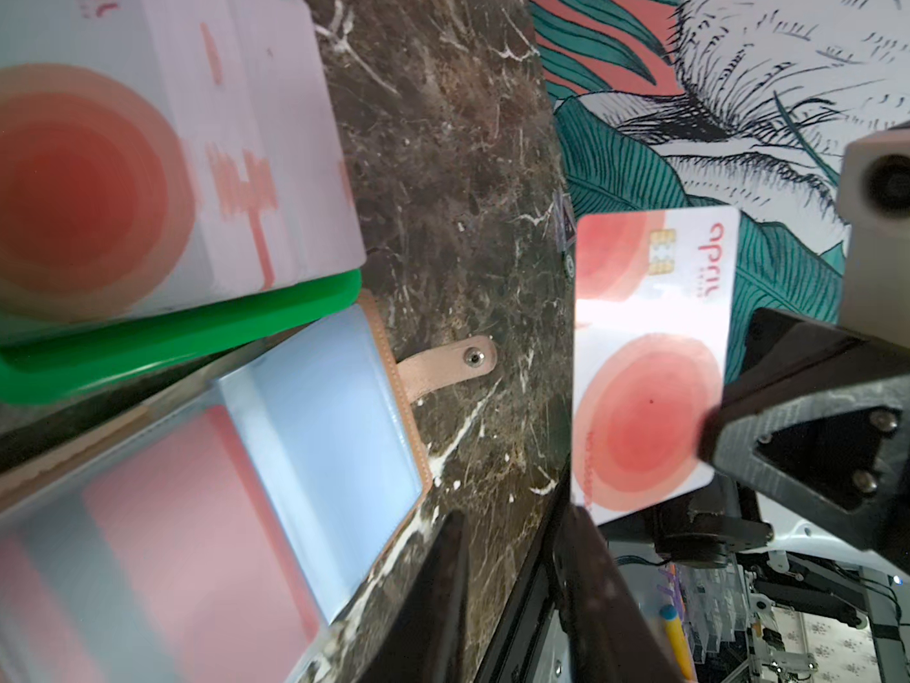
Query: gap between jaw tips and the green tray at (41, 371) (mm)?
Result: 96 mm.
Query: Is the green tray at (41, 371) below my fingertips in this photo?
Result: No.
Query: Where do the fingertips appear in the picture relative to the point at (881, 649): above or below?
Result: Above.
